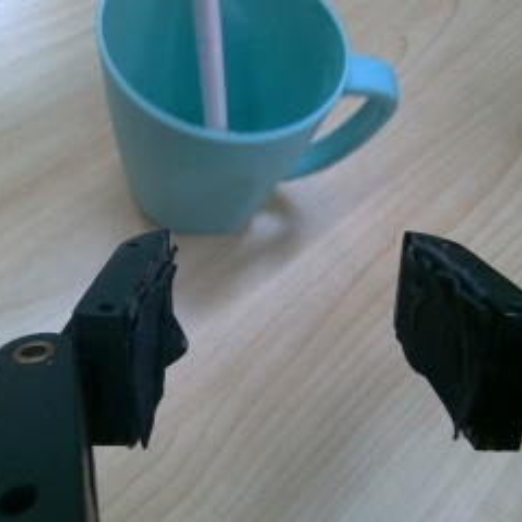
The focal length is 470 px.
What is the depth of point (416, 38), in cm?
33.0
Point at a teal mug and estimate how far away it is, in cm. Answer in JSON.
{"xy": [205, 175], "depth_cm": 17.7}
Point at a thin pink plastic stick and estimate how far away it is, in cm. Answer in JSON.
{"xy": [209, 29], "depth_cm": 17.3}
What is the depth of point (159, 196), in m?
0.21
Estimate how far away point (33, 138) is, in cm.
24.5
